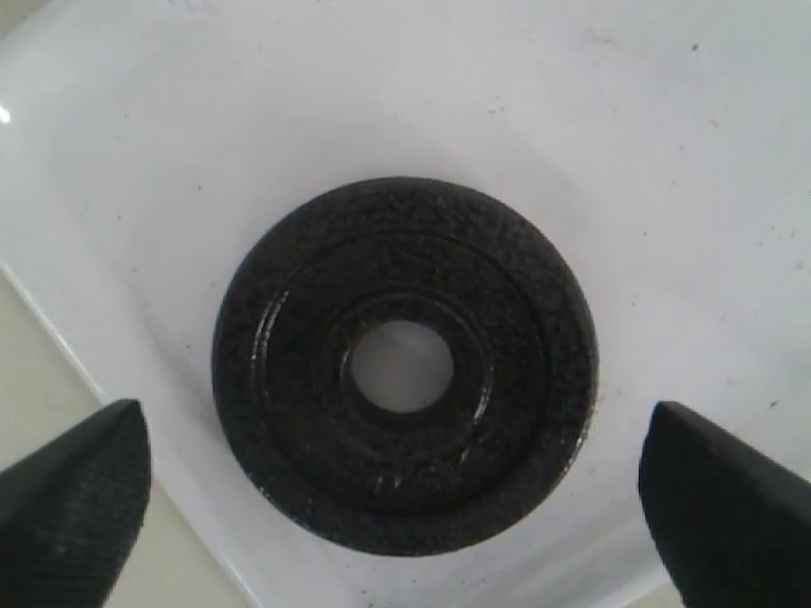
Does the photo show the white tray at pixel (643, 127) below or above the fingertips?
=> Above.
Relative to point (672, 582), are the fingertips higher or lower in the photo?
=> Higher.
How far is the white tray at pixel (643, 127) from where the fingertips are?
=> 0.097 m.
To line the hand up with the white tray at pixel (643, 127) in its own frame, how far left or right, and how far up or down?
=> 0.060 m right, 0.053 m up.
